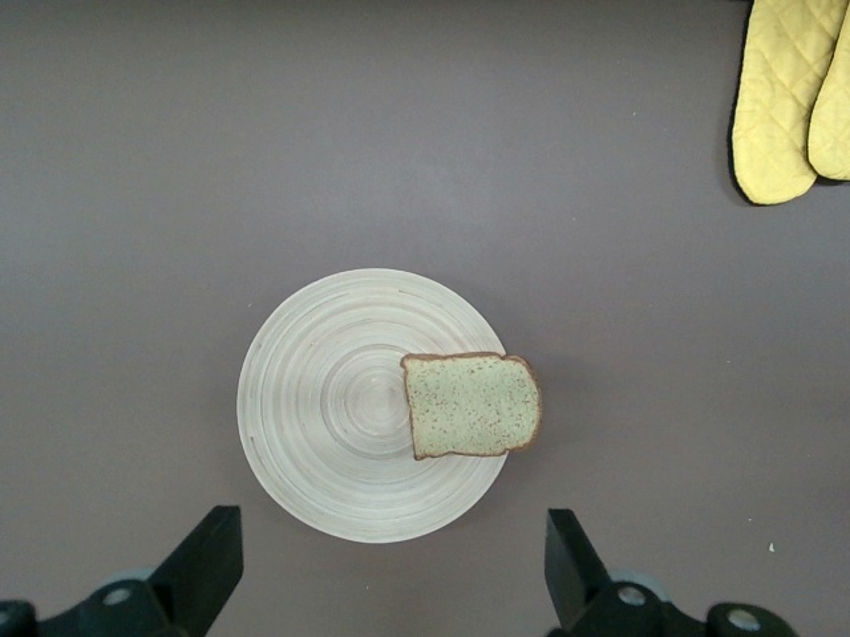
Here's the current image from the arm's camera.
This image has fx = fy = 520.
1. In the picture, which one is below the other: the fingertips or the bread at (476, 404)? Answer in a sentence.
The fingertips appear below the bread at (476, 404) in the picture.
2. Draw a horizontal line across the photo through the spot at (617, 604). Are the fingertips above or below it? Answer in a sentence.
The fingertips appear above the spot at (617, 604) in the photo.
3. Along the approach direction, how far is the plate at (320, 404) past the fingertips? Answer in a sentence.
The axial distance from the jaws to the plate at (320, 404) is 15.9in.
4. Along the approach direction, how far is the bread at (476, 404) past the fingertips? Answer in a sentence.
The axial distance from the jaws to the bread at (476, 404) is 14.6in.
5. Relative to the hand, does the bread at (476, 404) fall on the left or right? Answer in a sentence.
In this image, the bread at (476, 404) sits on the gripper's right.
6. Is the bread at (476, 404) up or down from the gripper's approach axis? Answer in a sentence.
For pointing at the bread at (476, 404), the required vertical shift in the gripper frame is down.
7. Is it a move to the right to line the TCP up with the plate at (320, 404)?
No
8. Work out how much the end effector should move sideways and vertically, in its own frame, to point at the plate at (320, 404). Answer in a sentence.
In the end effector's frame, pointing the fingers straight at the plate at (320, 404) calls for a shift of 4.4in left and 2.4in down.
